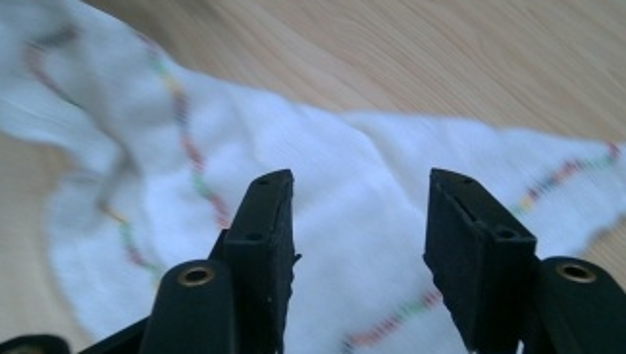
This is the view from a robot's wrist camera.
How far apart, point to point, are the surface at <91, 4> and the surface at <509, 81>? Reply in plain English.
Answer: About 27.2 centimetres, straight-line.
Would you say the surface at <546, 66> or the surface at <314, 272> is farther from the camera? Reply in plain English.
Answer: The surface at <546, 66> is more distant.
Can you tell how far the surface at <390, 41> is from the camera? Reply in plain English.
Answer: Roughly 27.6 centimetres from the viewpoint.
